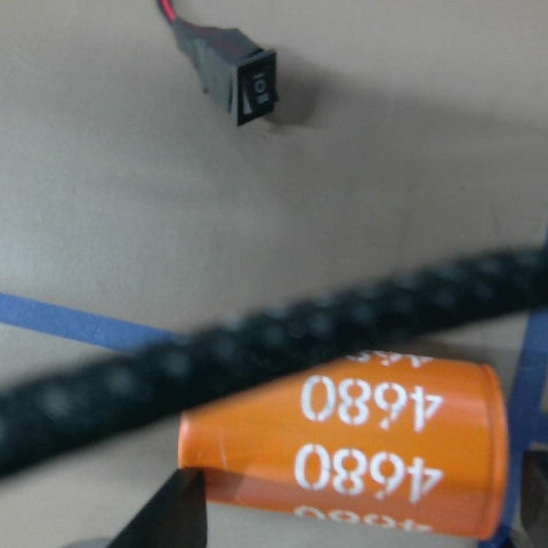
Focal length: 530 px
**What is the up/down distance the TCP must travel in the tool frame to align with the orange plastic cylinder at (346, 451)? (Unit: cm)**
up 1.6 cm

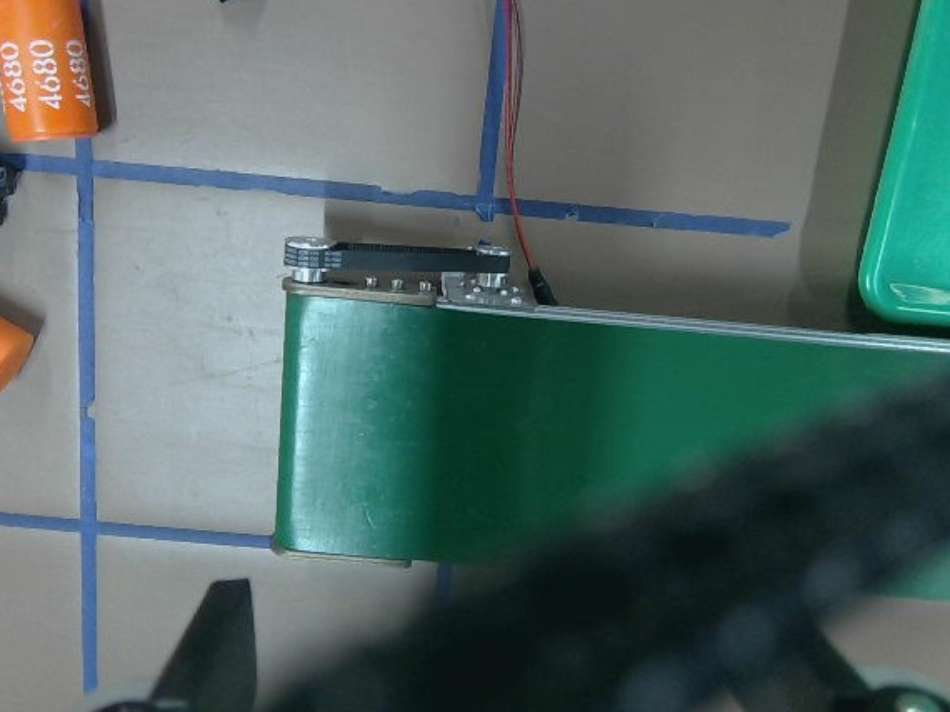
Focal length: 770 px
**What is the up/down distance the TCP must travel in the tool frame to align with the green tray at (904, 162)? (Unit: cm)**
up 11.1 cm

